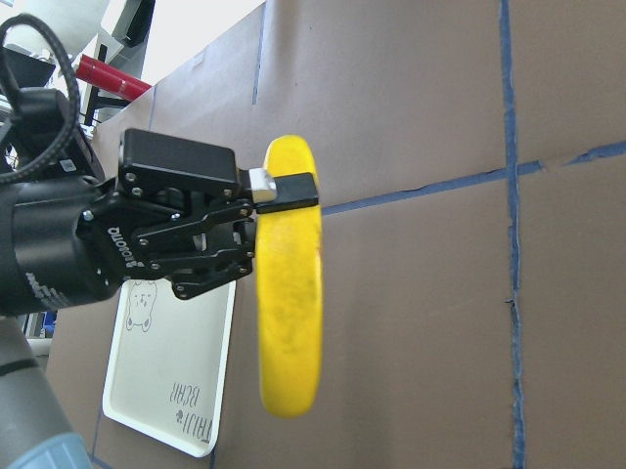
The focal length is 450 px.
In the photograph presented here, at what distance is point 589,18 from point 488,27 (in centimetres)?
9.2

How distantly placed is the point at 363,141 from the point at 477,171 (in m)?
0.15

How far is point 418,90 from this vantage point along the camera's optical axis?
48.5 centimetres

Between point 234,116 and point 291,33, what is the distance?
16.4 centimetres

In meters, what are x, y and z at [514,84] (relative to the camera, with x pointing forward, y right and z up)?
(0.407, 0.180, 0.134)

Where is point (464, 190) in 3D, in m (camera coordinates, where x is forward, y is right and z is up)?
(0.419, 0.139, 0.040)

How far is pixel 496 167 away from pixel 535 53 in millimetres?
106

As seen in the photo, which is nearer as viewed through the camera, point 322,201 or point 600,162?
point 600,162

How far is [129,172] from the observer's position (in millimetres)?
238

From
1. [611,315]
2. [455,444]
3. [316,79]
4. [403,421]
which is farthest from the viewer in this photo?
[316,79]

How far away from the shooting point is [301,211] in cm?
28.1

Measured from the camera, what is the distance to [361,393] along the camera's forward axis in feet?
1.48

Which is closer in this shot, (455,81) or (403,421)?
(403,421)

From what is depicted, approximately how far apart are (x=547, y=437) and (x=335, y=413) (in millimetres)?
207

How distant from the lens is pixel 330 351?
0.49 metres

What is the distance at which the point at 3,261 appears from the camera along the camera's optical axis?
245mm

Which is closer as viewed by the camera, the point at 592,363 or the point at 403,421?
the point at 592,363

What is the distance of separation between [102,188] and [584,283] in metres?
0.34

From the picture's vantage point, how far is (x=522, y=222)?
0.37 metres

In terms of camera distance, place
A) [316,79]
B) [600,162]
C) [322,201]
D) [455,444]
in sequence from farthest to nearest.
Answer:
[316,79]
[322,201]
[455,444]
[600,162]

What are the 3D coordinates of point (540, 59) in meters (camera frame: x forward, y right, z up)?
(0.394, 0.198, 0.152)

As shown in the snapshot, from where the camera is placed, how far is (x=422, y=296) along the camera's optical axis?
0.43m

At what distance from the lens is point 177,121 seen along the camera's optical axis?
3.007 feet
